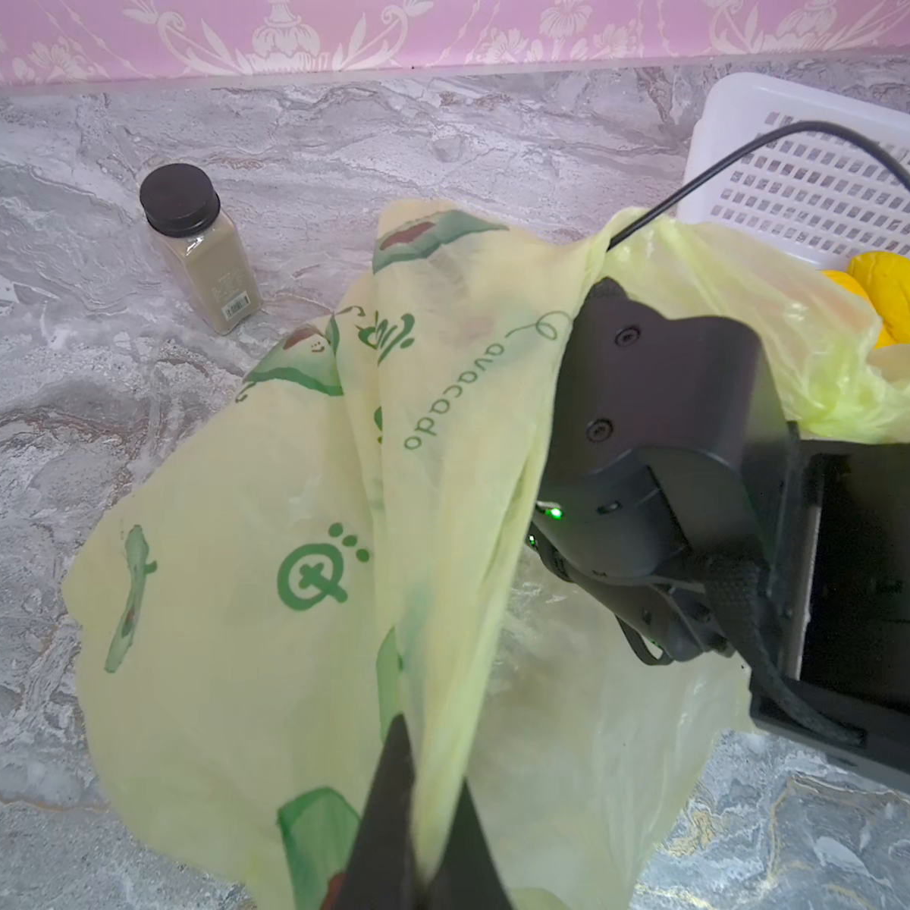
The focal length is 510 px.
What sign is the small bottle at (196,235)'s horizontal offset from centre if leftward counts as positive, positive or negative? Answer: Positive.
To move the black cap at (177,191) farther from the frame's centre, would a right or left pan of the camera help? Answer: Right.
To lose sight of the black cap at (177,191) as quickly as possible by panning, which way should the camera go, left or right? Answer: Right.
